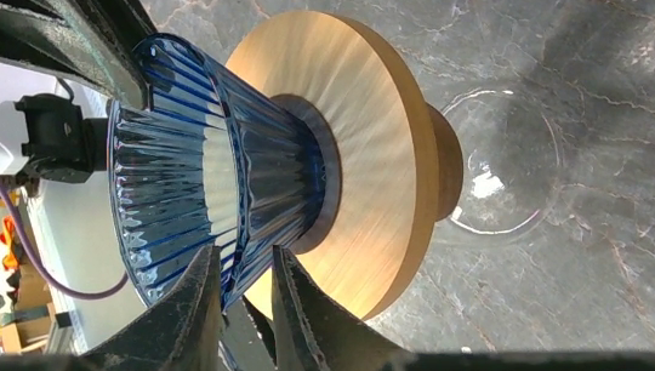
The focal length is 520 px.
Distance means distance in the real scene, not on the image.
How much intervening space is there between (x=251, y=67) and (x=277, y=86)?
0.018 meters

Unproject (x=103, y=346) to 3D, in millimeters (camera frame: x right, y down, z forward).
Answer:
(-35, 25, 78)

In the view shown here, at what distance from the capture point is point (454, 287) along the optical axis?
1.053 ft

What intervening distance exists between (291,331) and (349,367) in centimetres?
2.0

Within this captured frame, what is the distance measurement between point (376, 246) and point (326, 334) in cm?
8.4

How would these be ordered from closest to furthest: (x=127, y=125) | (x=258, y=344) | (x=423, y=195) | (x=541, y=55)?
(x=423, y=195) → (x=127, y=125) → (x=541, y=55) → (x=258, y=344)

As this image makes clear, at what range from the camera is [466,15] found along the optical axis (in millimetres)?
303

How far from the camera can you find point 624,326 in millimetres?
258

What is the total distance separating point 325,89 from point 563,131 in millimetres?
147

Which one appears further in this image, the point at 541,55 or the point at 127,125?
the point at 541,55

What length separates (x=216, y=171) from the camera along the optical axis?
21.2cm

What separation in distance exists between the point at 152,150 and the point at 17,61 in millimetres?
59

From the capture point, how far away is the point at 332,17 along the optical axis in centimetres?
17.6

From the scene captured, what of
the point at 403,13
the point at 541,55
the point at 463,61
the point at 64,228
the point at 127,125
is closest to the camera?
the point at 127,125

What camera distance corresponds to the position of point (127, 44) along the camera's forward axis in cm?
16.9

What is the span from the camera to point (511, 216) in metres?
0.293

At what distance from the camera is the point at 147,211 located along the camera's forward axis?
20.1 cm

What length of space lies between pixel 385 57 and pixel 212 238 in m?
0.099

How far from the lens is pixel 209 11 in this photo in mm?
489

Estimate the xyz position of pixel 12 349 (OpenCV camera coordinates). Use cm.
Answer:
(-188.5, 98.9, 288.0)

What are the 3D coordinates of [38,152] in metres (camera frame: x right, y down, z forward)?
(-0.288, -0.034, 0.487)

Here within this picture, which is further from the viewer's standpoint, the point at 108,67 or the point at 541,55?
the point at 541,55

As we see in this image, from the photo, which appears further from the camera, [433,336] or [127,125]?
[433,336]
